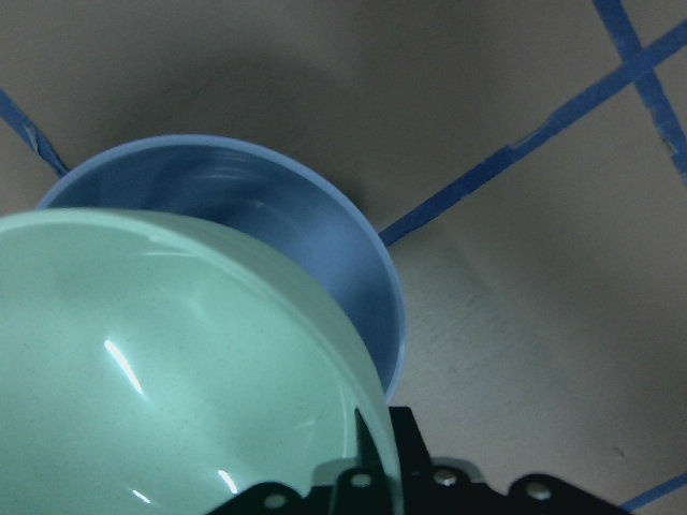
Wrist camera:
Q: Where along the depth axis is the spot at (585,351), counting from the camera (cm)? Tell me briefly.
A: From where the picture was taken, the spot at (585,351) is about 29.3cm away.
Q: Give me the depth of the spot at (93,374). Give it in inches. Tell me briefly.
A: In camera coordinates, the spot at (93,374) has a depth of 7.4in.
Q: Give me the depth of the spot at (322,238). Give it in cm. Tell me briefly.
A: The depth of the spot at (322,238) is 25.4cm.
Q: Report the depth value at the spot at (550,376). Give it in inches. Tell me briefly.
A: Along the camera's viewing axis, the spot at (550,376) is 11.8in out.
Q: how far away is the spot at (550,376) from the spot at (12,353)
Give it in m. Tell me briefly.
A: As the crow flies, the spot at (12,353) to the spot at (550,376) is 0.271m.
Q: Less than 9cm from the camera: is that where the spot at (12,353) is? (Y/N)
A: N.
